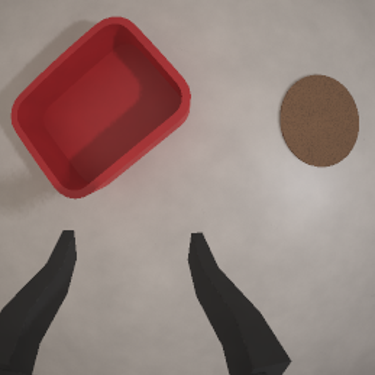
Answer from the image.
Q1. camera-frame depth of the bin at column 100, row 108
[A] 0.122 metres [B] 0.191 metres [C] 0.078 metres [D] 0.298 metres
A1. [D]

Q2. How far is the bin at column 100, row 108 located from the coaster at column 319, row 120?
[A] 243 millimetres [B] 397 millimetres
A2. [A]

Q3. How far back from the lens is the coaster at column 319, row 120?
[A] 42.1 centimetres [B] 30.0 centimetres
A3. [B]

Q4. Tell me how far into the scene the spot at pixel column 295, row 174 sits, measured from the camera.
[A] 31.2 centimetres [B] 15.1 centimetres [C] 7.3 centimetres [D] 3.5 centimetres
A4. [A]

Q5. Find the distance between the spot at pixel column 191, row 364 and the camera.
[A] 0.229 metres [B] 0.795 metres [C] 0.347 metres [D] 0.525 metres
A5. [C]

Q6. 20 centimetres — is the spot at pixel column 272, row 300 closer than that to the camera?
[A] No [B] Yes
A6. [A]

